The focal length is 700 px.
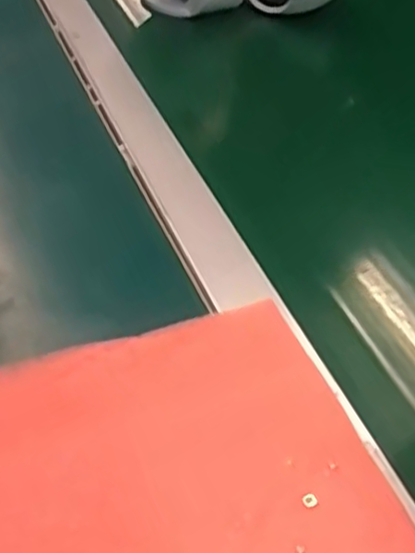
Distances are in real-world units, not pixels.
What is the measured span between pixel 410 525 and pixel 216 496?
0.080m

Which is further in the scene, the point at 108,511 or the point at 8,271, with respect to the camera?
the point at 8,271

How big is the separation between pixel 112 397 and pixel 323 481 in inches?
3.97

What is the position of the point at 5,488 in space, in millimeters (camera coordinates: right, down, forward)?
(-85, 89, 287)

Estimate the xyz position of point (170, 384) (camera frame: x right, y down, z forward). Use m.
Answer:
(-0.018, 0.052, 0.335)

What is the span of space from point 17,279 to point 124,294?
2.44 inches

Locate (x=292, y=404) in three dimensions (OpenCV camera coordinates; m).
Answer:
(0.040, 0.060, 0.335)

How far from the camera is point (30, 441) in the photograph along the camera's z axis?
0.996 ft

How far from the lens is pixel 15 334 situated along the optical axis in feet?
1.222

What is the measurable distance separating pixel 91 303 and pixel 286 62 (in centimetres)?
46.6

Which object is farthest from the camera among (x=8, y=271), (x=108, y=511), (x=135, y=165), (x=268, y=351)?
(x=135, y=165)

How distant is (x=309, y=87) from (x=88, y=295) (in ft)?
1.581

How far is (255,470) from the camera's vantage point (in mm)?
308

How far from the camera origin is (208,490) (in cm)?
30.0

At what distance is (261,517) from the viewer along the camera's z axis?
0.964ft

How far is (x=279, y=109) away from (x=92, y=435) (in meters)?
0.584

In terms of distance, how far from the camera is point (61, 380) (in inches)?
12.92

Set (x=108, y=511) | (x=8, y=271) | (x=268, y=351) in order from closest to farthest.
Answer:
(x=108, y=511), (x=268, y=351), (x=8, y=271)

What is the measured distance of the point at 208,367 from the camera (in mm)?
344

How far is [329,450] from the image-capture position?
320 mm

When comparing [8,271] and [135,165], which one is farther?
[135,165]

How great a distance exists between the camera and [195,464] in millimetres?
307
